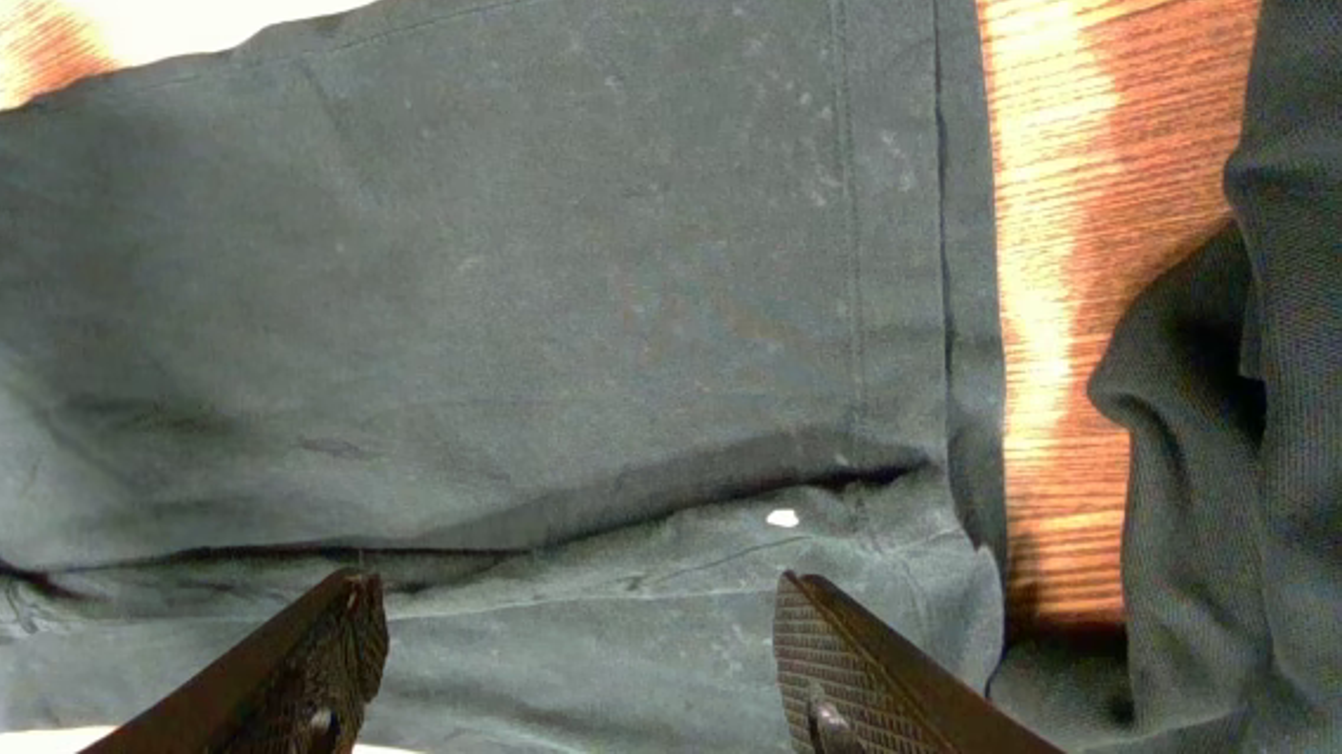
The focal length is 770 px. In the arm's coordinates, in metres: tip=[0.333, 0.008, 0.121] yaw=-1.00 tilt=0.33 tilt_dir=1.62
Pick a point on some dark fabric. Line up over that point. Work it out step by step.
Dark fabric: pixel (1217, 377)
Where the gripper would land: (713, 331)
Gap right in the image ≈ 0.113 m
Gap up in the image ≈ 0.004 m
Image right, in the arm's axes = (cos(yaw), sin(yaw)) = (cos(-1.00), sin(-1.00)) = (0.540, -0.841)
Image up, in the arm's axes = (-sin(yaw), cos(yaw)) = (0.841, 0.540)
Move = gap right * image right + gap up * image up = 0.113 * (0.540, -0.841) + 0.004 * (0.841, 0.540) = (0.064, -0.093) m
Goal = tip + move = (0.333, 0.008) + (0.064, -0.093) = (0.397, -0.085) m
Length of the move = sqrt(0.064^2 + (-0.093)^2) = 0.113 m
Lined up before moving (within 0.02 m)? 0.113 >= 0.02, so no
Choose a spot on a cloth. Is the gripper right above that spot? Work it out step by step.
Cloth: pixel (461, 291)
Where the gripper would land: (713, 331)
Gap right in the image ≈ -0.078 m
Gap up in the image ≈ 0.006 m
Image right, in the arm's axes = (cos(yaw), sin(yaw)) = (cos(-1.00), sin(-1.00)) = (0.540, -0.841)
Image up, in the arm's axes = (-sin(yaw), cos(yaw)) = (0.841, 0.540)
Move = gap right * image right + gap up * image up = -0.078 * (0.540, -0.841) + 0.006 * (0.841, 0.540) = (-0.037, 0.069) m
Goal = tip + move = (0.333, 0.008) + (-0.037, 0.069) = (0.296, 0.077) m
Length of the move = sqrt((-0.037)^2 + 0.069^2) = 0.078 m
Lined up (within 0.02 m)? 0.078 >= 0.02, so no
